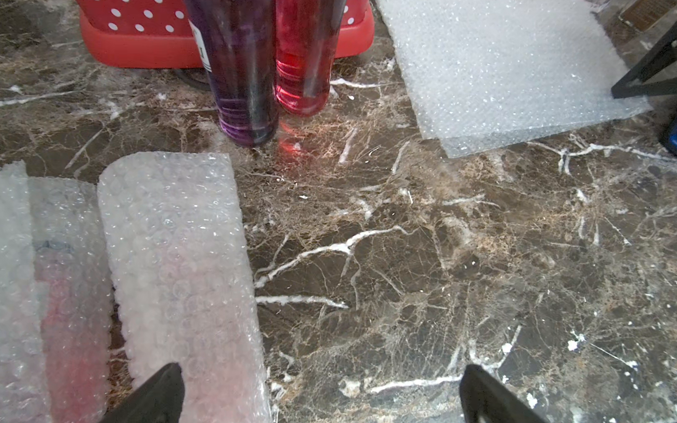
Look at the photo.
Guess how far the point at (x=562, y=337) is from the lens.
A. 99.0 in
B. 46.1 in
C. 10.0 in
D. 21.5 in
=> C
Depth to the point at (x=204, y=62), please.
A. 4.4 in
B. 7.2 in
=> B
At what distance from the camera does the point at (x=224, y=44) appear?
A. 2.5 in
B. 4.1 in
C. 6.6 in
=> C
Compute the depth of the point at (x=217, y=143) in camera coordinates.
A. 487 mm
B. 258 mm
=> B
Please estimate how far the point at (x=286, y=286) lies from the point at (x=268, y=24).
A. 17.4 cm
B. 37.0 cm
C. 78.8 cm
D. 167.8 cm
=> A
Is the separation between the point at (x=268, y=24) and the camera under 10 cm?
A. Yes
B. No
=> B
